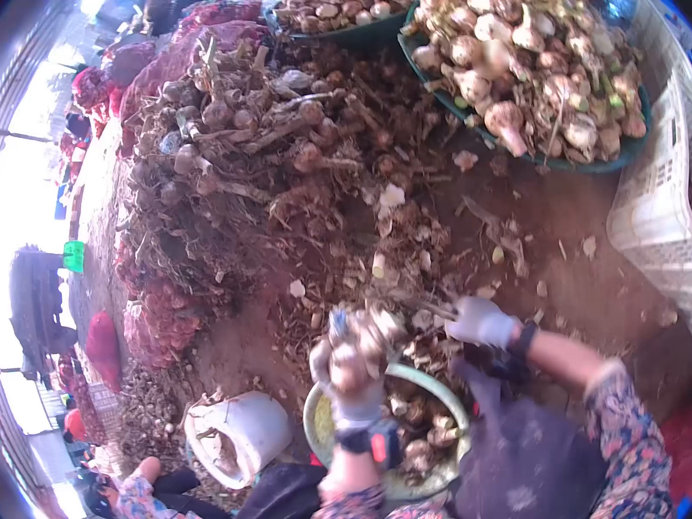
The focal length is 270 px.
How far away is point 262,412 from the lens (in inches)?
23.86

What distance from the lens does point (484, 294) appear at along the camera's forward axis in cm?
47.4

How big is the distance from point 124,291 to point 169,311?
119.6 cm

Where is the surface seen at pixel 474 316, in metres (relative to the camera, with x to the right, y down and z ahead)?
(0.199, 0.088, 0.375)

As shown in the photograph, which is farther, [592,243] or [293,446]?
[293,446]

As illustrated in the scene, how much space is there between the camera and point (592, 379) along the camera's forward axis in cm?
20.4

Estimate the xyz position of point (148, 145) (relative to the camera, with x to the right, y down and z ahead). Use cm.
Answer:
(-40.0, -23.2, 39.1)

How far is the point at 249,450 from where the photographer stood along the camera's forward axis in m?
0.48

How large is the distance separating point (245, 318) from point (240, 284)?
0.11 meters

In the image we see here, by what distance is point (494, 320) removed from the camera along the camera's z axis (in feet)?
1.15

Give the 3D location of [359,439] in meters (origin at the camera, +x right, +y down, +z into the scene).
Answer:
(0.015, 0.234, 0.289)

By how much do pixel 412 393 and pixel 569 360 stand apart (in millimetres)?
322

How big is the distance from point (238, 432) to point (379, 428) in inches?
16.98

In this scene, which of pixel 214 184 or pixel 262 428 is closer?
pixel 214 184

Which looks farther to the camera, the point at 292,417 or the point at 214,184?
the point at 292,417

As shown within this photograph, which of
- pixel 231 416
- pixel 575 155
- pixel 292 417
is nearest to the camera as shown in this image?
pixel 575 155

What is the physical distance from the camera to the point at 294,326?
2.090 ft

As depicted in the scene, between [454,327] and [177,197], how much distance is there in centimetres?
54.8

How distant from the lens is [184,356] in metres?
0.85

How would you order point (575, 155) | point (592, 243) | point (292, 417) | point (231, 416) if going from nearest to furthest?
1. point (575, 155)
2. point (592, 243)
3. point (231, 416)
4. point (292, 417)

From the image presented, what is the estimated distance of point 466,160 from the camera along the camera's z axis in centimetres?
48.2

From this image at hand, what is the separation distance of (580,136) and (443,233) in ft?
1.03

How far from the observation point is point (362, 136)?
53.6 cm
